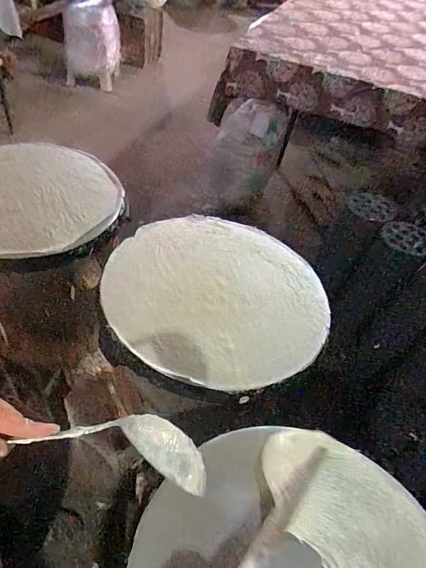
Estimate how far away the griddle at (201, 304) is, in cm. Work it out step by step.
Edge pixels: (99, 304), (328, 304)
True span ≈ 38.5 cm
Apparent span = 328 - 99 = 229 px
Focal length ≈ 390 px
Distance from the camera = focal length * true span / apparent span = 390 * 38.5 / 229 = 65.6 cm
